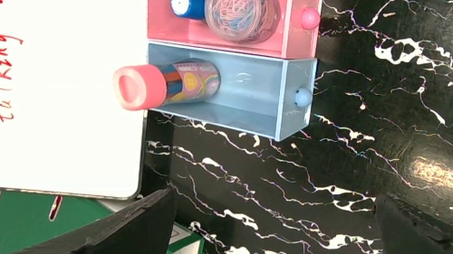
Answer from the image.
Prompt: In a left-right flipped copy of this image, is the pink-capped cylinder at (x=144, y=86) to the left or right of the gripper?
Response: right

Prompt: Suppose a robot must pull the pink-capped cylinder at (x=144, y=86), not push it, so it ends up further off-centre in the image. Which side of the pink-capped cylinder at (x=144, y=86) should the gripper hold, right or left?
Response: left

